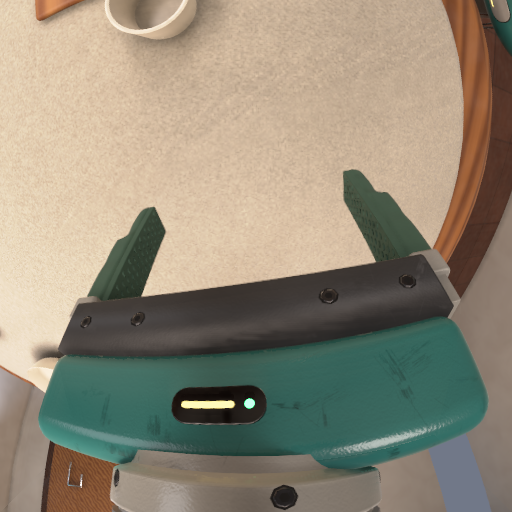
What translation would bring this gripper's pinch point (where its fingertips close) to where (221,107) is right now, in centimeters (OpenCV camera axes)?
(-3.5, -13.9, 12.0)

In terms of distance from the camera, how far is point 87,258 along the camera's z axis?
37.7 centimetres

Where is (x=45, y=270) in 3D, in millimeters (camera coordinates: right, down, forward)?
(-390, 27, 380)

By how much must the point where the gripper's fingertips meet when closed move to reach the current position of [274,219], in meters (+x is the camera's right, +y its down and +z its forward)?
(0.031, -0.020, 0.224)

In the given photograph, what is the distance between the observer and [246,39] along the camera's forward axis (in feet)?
0.724

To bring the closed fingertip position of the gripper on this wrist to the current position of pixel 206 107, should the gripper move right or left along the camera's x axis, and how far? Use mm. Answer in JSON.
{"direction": "left", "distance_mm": 52}

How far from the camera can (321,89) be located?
264 mm

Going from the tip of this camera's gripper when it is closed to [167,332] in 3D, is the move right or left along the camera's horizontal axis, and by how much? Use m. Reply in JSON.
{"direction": "left", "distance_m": 0.017}

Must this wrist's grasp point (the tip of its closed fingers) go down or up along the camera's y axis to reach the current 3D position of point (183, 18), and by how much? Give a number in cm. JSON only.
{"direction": "up", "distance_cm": 18.4}

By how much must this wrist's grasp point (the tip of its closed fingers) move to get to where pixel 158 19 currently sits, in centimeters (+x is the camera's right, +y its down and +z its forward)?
(-9.9, -22.0, 3.8)

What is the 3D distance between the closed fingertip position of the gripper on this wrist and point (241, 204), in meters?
0.207

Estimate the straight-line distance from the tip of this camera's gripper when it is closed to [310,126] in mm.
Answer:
205

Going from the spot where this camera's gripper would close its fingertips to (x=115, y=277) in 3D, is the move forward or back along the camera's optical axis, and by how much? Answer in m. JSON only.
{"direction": "back", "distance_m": 0.045}

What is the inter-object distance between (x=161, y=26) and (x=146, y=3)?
0.090 m

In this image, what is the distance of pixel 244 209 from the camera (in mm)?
358

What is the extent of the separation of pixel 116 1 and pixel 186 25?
0.262 feet

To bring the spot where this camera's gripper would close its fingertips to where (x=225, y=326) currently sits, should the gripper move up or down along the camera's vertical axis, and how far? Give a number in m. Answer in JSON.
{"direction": "down", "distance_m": 0.048}

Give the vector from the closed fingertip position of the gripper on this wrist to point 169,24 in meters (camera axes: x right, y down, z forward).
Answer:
(-0.068, -0.164, 0.004)

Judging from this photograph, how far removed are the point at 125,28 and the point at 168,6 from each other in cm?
8.1

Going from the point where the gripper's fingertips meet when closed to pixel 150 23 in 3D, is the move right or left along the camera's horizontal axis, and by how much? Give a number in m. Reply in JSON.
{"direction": "left", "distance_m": 0.108}
